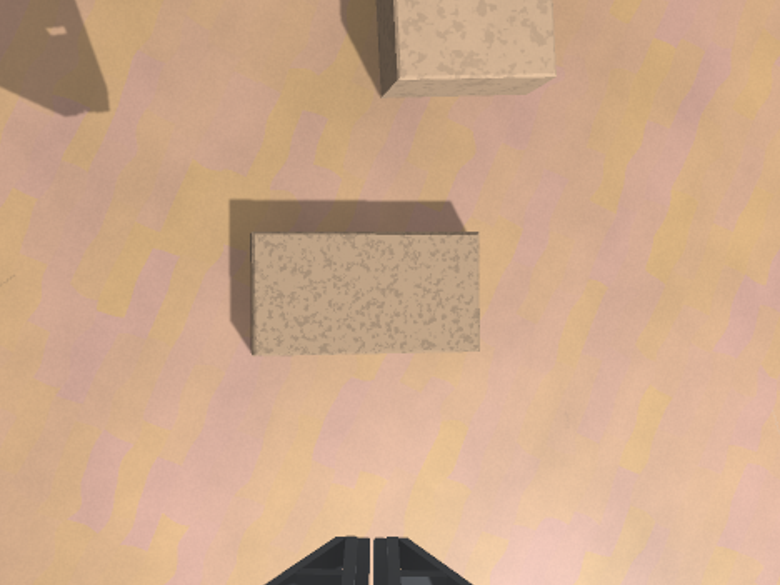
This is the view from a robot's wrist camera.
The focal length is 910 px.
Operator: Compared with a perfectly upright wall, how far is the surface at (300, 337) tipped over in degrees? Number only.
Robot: 90
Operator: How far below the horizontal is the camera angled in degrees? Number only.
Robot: 79
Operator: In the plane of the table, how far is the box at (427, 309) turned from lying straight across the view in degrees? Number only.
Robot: 0
